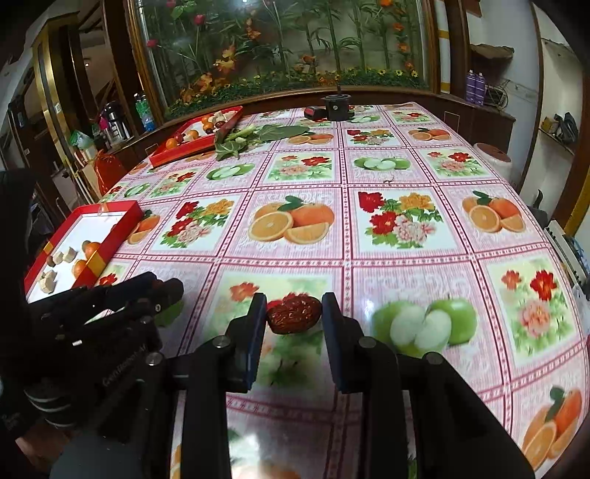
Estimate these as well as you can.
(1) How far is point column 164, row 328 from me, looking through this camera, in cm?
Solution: 16.3 cm
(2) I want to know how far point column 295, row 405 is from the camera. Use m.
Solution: 0.113 m
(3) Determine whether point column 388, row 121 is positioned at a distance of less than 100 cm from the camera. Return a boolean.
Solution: True
